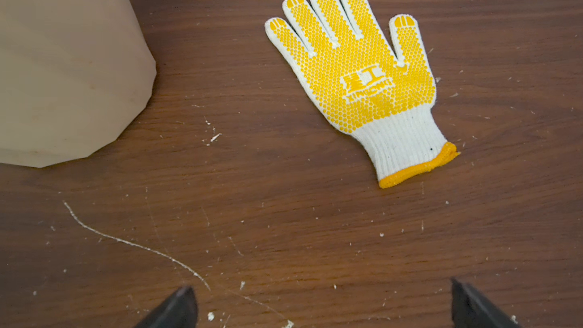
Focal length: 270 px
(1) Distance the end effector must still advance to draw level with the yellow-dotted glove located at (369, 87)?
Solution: 7.7 inches
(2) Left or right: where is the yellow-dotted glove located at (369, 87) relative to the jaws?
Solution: right
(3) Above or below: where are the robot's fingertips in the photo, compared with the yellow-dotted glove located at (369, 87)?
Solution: below
